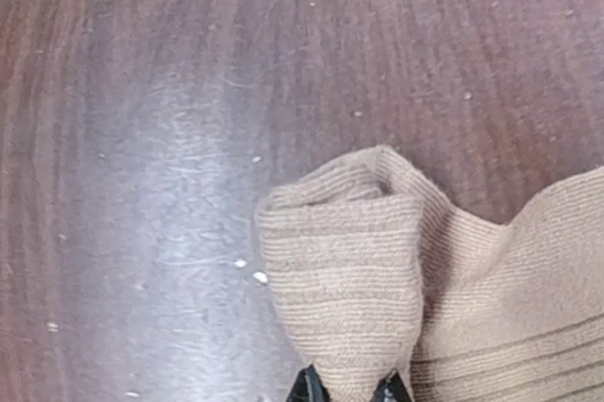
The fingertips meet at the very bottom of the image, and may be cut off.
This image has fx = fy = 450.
1. How much more must the gripper move forward for its fingers to be level with the tan sock?
0.9 centimeters
2. The gripper needs to line up with the tan sock; what side-to-side move does that take?
Right 4.9 centimeters
